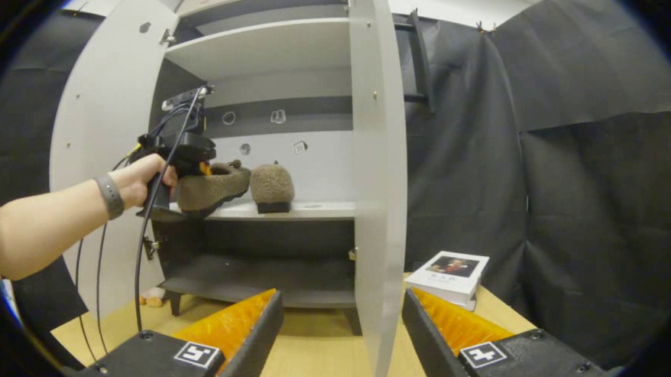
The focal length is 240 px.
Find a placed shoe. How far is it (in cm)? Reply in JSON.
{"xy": [272, 187], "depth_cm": 35.8}
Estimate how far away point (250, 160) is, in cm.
69.4
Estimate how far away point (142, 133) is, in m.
0.39
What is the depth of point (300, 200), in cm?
70.7
